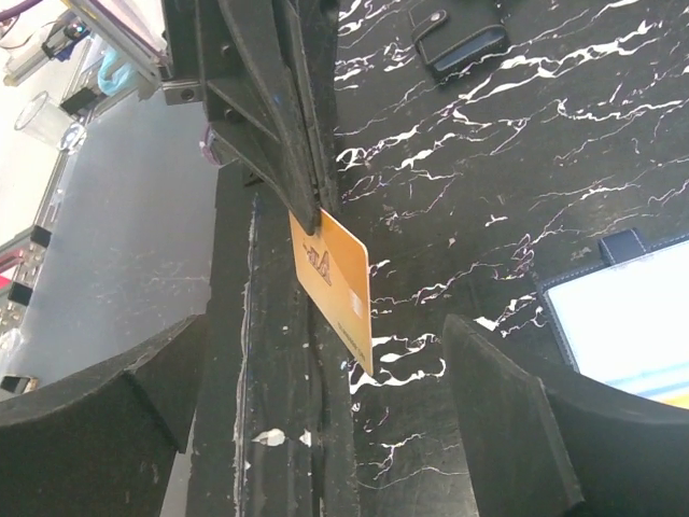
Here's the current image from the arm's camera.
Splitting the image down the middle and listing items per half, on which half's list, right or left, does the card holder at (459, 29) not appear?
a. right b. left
b. left
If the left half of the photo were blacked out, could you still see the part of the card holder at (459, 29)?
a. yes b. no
a. yes
